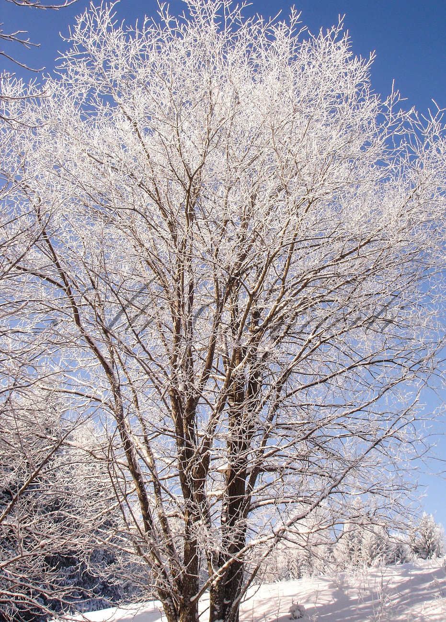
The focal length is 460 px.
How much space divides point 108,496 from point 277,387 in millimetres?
2750

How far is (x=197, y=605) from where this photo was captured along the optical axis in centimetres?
505

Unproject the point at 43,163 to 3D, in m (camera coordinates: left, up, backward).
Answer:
(2.32, 1.92, -5.98)

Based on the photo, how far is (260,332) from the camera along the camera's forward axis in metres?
5.77

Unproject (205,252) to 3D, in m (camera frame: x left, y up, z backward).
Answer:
(0.21, 0.70, -5.54)

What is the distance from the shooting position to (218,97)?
5.67m

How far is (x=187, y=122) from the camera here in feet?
19.6

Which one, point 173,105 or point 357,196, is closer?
point 173,105

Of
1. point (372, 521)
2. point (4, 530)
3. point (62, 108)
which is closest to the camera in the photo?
point (4, 530)

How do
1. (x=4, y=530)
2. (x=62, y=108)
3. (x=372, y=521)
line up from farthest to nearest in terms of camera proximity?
(x=62, y=108)
(x=372, y=521)
(x=4, y=530)

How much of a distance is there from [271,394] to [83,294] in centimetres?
249

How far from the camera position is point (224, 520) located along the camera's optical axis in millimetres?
5477

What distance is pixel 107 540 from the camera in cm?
554

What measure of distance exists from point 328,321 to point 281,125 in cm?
274

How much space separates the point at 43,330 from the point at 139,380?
1.50 meters

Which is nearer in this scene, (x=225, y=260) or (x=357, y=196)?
(x=225, y=260)

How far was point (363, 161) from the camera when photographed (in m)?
6.84

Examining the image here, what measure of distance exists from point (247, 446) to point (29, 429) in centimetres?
235

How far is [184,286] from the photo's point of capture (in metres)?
5.57

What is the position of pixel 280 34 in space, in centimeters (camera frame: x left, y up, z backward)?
(-75, 366, -609)

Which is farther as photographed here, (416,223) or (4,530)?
(416,223)

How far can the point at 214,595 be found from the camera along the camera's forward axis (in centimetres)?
542

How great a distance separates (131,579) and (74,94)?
5.98 meters
